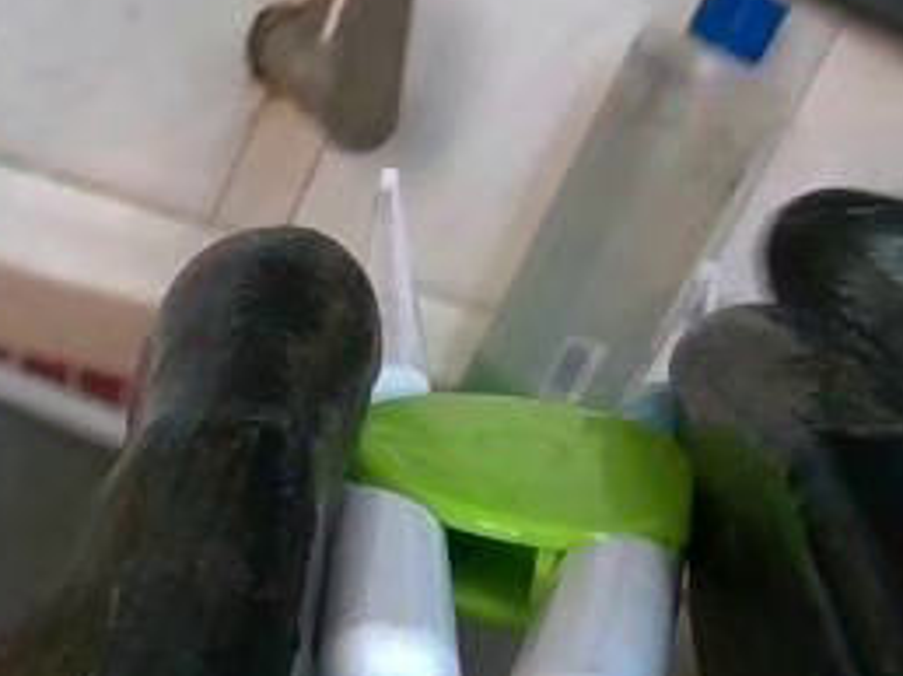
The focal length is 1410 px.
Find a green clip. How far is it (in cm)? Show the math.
Location: (512, 467)
Endpoints: (415, 502), (687, 526)
Span in pixels = √((687 - 415)² + (526 - 502)²) = 273 px
True span ≈ 1.8 cm
Depth = focal length × true span / span in pixels = 1410 × 1.8 / 273 = 9.3 cm
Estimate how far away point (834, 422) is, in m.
0.084
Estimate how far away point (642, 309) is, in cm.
53.8
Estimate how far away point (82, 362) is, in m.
0.465
